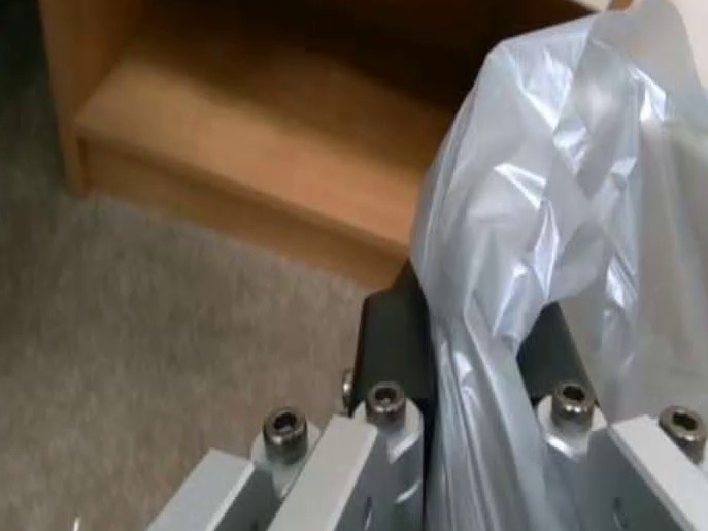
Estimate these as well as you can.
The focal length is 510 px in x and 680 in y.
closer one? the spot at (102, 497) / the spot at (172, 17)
Weighing the spot at (102, 497) against the spot at (172, 17) for camera distance, the nearer is the spot at (102, 497).
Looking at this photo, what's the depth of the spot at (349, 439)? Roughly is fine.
Measured from the camera, the spot at (349, 439) is 0.09 m away.
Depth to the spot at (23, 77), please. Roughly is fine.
The distance from the camera to the spot at (23, 77) is 0.53 m.
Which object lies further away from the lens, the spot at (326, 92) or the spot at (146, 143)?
Given the spot at (326, 92) and the spot at (146, 143), the farther one from the lens is the spot at (326, 92).
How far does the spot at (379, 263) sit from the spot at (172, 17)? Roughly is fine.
Straight-line distance, the spot at (172, 17) to the spot at (379, 263): 0.29 m.
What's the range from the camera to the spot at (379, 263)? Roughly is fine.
The distance between the camera and the spot at (379, 263) comes out to 0.48 m.
